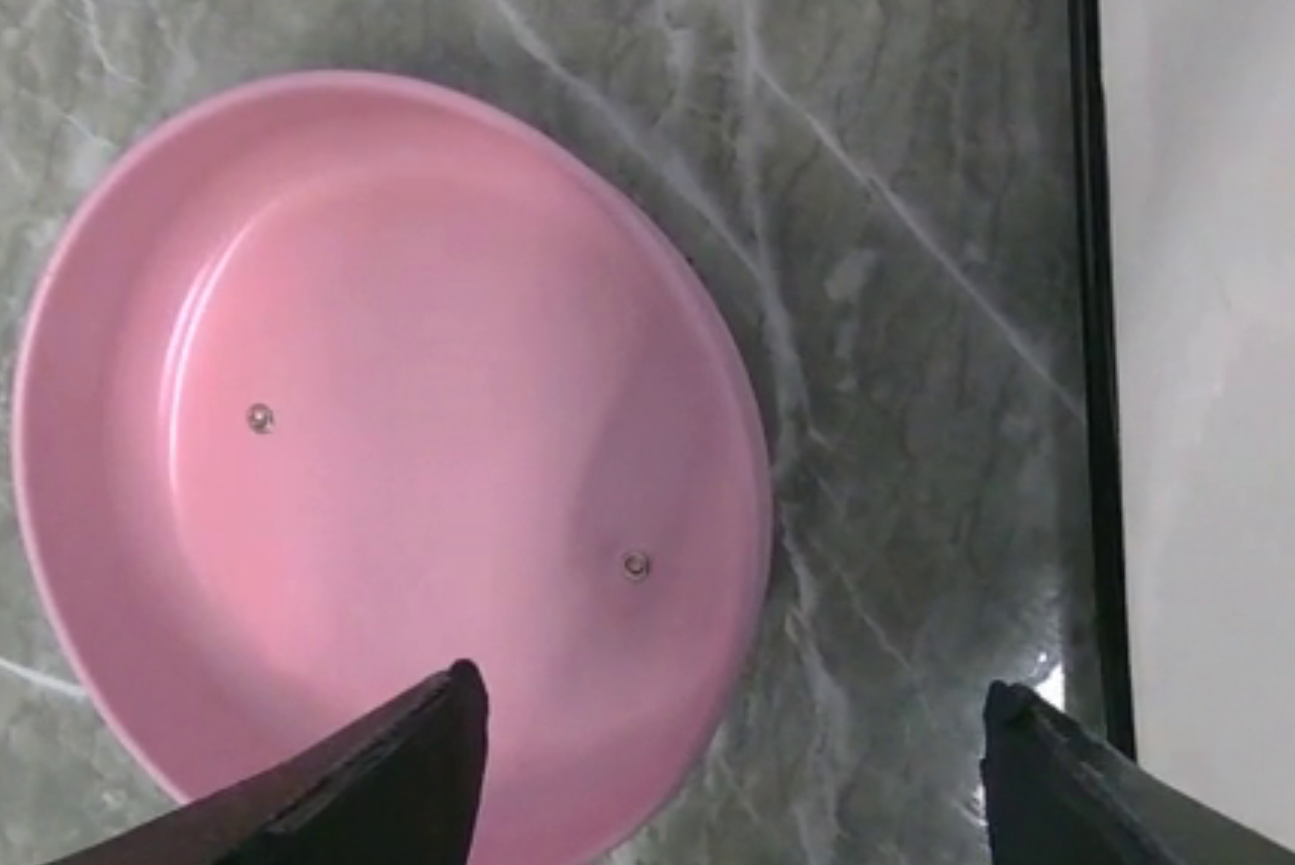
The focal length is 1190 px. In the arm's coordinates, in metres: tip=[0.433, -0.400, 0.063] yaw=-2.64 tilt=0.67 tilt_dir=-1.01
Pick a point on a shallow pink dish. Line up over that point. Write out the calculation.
Shallow pink dish: pixel (380, 405)
Going straight down, the gripper lands at: (741, 670)
Error right in the picture ≈ -0.057 m
Error up in the picture ≈ 0.033 m
Picture right, in the arm's axes = (cos(yaw), sin(yaw)) = (cos(-2.64), sin(-2.64)) = (-0.877, -0.481)
Picture up, in the arm's axes = (-sin(yaw), cos(yaw)) = (0.481, -0.877)
Move = error right · picture right + error up · picture up = -0.057 · (-0.877, -0.481) + 0.033 · (0.481, -0.877) = (0.066, -0.002) m
New position = tip + move = (0.433, -0.400) + (0.066, -0.002) = (0.499, -0.402) m
Distance to move = √(0.066² + (-0.002)²) = 0.066 m
Lined up before moving (within 0.02 m)? 0.066 ≥ 0.02, so no
